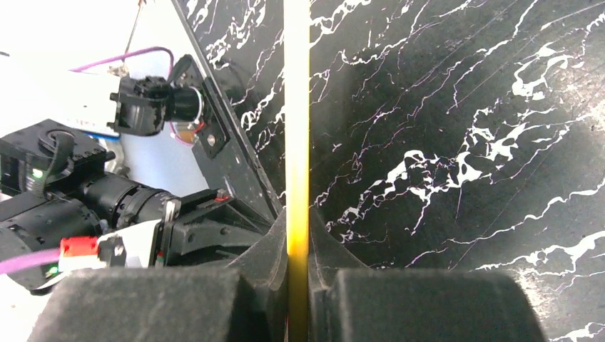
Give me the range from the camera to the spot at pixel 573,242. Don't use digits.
ten inches
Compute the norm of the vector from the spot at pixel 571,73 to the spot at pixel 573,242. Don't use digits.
five inches
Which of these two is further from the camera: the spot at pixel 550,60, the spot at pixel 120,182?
the spot at pixel 120,182
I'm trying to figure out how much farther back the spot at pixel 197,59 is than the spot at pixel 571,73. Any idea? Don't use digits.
thirteen inches
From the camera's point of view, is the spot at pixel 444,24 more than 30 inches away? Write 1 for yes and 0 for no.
0
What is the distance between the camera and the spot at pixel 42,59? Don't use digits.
twenty-seven inches
